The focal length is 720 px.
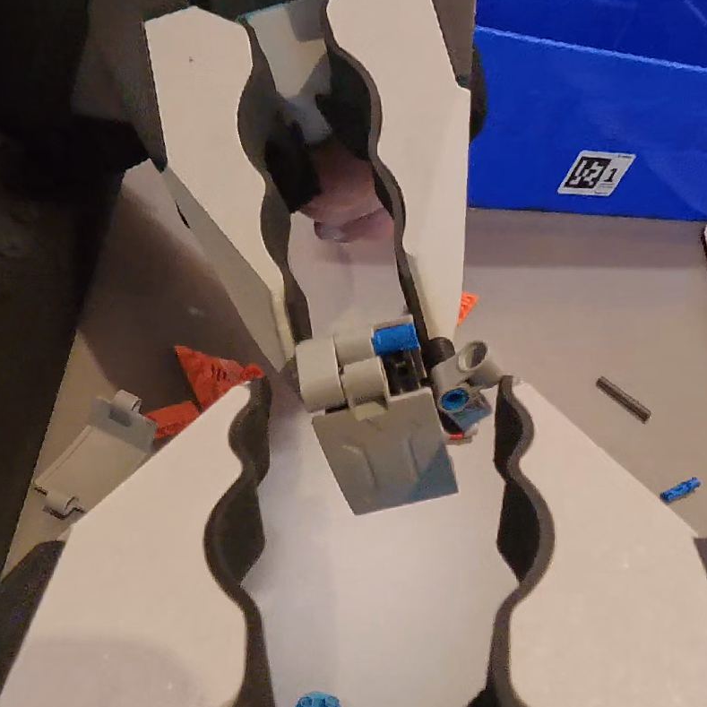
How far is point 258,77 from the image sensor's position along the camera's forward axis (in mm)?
185

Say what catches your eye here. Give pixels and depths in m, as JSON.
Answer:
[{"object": "bin", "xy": [630, 61], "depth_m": 0.374}, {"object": "bench", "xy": [593, 303], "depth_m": 0.409}]

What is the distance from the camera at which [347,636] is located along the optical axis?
237mm

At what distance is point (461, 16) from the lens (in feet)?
0.59

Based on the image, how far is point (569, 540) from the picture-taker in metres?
0.09

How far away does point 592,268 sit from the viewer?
0.43m
